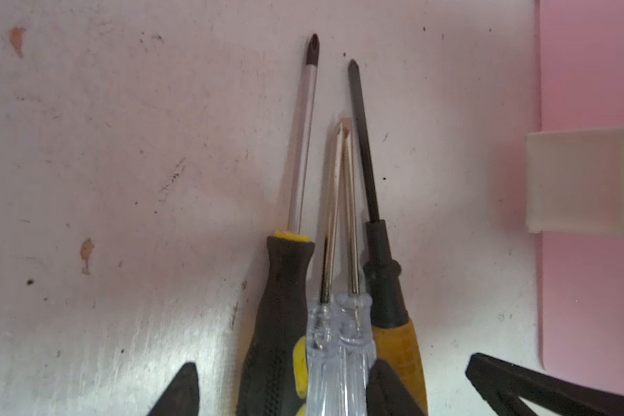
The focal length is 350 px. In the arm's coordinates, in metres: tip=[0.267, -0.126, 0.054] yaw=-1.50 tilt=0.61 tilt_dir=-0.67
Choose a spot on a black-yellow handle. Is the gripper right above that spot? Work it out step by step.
Black-yellow handle: at (268, 367)
Spot straight below the gripper: (225, 322)
Gap right in the image ≈ 0.009 m
Gap up in the image ≈ -0.010 m
Image right, in the arm's axes = (cos(yaw), sin(yaw)) = (cos(-1.50), sin(-1.50)) = (0.071, -0.997)
Image up, in the arm's axes = (-sin(yaw), cos(yaw)) = (0.997, 0.071)
Move = gap right * image right + gap up * image up = 0.009 * (0.071, -0.997) + (-0.010) * (0.997, 0.071) = (-0.009, -0.010) m
Goal = tip + move = (0.267, -0.126) + (-0.009, -0.010) = (0.258, -0.136) m
Length of the move = sqrt((-0.009)^2 + (-0.010)^2) = 0.013 m
Lined up (within 0.02 m)? 0.013 < 0.02, so yes
